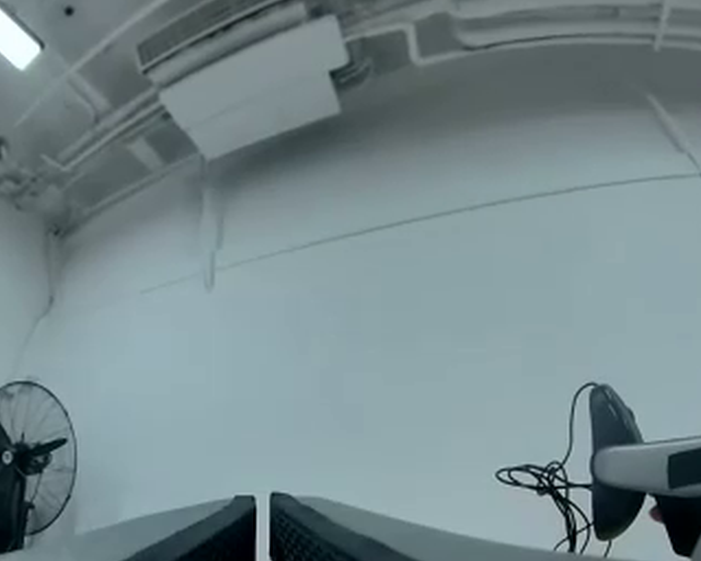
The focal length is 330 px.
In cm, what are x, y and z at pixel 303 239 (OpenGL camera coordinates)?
(-22.3, 20.1, -162.2)

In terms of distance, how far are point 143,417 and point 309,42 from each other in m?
1.983

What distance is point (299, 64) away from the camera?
149.7 cm

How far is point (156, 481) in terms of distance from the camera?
1.136 meters

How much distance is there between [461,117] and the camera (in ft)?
5.963

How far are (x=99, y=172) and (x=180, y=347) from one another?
1610 millimetres

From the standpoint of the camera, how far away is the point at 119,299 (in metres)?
1.743

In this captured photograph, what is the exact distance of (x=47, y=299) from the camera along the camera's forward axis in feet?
6.388

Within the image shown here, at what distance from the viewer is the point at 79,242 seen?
7.214ft

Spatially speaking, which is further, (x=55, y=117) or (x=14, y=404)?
(x=55, y=117)

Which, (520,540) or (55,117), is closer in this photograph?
(520,540)

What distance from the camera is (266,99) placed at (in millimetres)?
1611

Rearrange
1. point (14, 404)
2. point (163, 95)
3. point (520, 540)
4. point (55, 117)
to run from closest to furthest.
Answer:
point (520, 540) → point (14, 404) → point (163, 95) → point (55, 117)

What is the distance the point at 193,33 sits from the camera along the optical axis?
1.282 meters

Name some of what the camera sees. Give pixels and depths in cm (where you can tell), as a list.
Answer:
- floor fan (18, 443): 88.8 cm
- dark mouse (607, 419)

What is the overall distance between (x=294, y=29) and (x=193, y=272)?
1.321 meters

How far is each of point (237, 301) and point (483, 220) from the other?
1.165 meters

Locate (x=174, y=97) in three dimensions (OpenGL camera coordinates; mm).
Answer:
(-837, 986, -1467)
